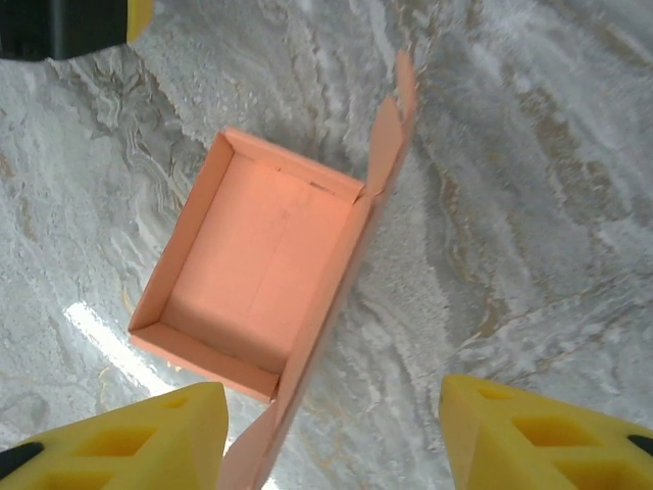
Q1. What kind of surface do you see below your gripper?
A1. It is a grey, marble-patterned surface with swirling white and brownish veins.

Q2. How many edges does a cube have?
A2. Twelve edges.

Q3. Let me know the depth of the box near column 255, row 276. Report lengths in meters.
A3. 0.297 m

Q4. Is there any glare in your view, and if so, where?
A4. Yes, a bright streak at the lower left.

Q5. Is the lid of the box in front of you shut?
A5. No, the box is open, with its lid flipped back to one side.

